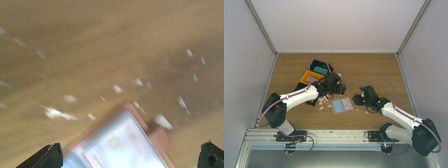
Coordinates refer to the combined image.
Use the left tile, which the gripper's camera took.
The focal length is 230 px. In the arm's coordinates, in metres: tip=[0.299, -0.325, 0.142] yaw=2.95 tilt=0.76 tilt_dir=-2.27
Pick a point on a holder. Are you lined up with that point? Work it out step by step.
Holder: at (162, 138)
Where the gripper would land if it went straight down: (70, 139)
Offset right in the picture ≈ 0.096 m
Offset up in the picture ≈ -0.002 m
Picture right, in the arm's axes = (cos(yaw), sin(yaw)) = (cos(2.95), sin(2.95)) = (-0.982, 0.190)
Picture up, in the arm's axes = (-sin(yaw), cos(yaw)) = (-0.190, -0.982)
Move = offset right * picture right + offset up * picture up = 0.096 * (-0.982, 0.190) + (-0.002) * (-0.190, -0.982) = (-0.094, 0.020) m
New position = tip + move = (0.299, -0.325) + (-0.094, 0.020) = (0.205, -0.305) m
Distance to move = sqrt((-0.094)^2 + 0.020^2) = 0.096 m
Lined up (within 0.02 m)? 0.096 >= 0.02, so no
